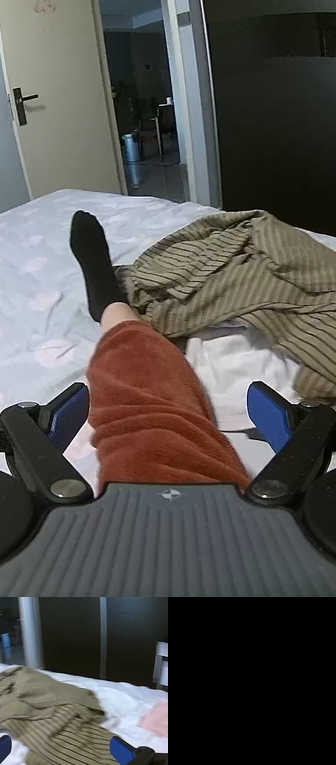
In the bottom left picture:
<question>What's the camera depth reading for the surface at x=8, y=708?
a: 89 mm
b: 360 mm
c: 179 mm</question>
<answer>b</answer>
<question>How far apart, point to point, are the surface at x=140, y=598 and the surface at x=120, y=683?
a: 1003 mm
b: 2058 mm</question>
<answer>a</answer>
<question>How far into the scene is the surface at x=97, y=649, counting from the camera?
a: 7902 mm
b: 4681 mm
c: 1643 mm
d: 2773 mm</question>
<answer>c</answer>
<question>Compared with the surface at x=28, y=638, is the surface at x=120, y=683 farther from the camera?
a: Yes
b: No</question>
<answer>b</answer>
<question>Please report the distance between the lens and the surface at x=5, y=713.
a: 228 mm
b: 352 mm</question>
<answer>b</answer>
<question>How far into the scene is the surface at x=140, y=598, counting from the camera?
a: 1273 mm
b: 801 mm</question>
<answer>a</answer>
